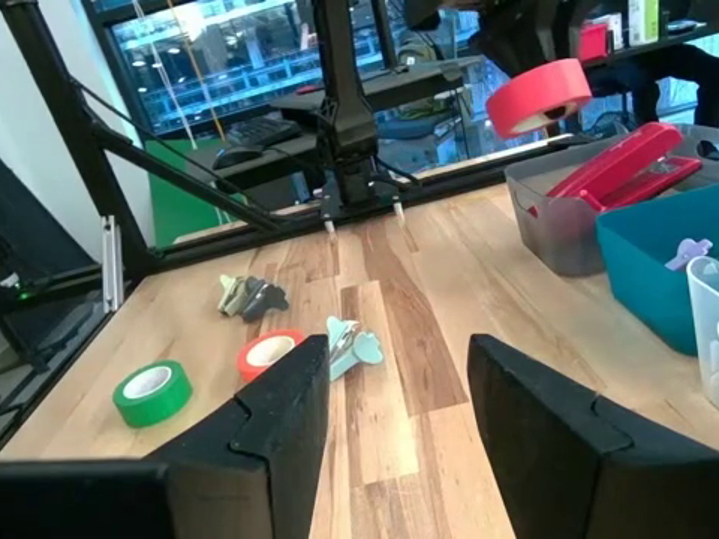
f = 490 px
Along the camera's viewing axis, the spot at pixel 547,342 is 374 millimetres out.
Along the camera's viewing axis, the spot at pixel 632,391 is 308 millimetres out.
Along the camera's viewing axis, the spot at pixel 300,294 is 567 millimetres out.
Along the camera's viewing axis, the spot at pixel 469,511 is 263 millimetres out.
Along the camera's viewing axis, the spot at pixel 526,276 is 474 millimetres out.
